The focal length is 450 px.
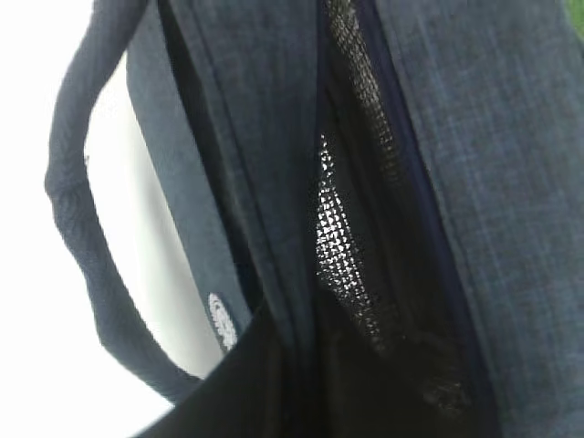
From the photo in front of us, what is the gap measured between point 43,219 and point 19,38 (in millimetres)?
131

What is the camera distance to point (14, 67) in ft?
1.070

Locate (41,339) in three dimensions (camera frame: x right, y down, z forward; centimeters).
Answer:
(-18.5, 10.1, 33.5)

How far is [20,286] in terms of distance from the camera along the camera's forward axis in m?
0.332

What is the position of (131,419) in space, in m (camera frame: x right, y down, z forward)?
(-0.122, 0.164, 0.346)

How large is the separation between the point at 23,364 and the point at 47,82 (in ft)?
0.682

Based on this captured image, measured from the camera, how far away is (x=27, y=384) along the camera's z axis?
1.100 ft

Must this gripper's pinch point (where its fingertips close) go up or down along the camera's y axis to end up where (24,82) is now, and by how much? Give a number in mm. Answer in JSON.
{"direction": "up", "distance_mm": 119}

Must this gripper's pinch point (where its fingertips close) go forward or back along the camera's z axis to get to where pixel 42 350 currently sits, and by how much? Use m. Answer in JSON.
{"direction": "forward", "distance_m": 0.215}

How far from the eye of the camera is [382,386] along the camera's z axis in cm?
7.6

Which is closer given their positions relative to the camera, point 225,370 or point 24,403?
point 225,370

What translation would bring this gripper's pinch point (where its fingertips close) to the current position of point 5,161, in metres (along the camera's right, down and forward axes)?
(-0.209, -0.062, 0.207)

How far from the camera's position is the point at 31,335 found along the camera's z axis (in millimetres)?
334

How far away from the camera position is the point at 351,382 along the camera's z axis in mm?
77

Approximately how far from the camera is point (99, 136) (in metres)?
0.334

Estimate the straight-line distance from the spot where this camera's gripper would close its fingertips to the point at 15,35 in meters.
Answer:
0.325

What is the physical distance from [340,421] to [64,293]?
0.325 m

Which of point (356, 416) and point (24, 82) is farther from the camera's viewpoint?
point (24, 82)

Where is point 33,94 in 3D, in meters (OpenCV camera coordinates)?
(-0.188, -0.079, 0.329)

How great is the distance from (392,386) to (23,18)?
1.201 ft

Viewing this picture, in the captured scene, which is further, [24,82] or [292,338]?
[24,82]

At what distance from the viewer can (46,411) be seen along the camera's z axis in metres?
0.337

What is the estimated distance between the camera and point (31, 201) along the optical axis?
0.331 meters

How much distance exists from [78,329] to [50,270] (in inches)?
1.93

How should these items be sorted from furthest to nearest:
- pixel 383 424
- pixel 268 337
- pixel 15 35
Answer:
1. pixel 15 35
2. pixel 268 337
3. pixel 383 424

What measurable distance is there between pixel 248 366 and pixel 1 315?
32.6 cm

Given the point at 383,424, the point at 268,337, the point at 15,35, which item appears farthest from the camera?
the point at 15,35
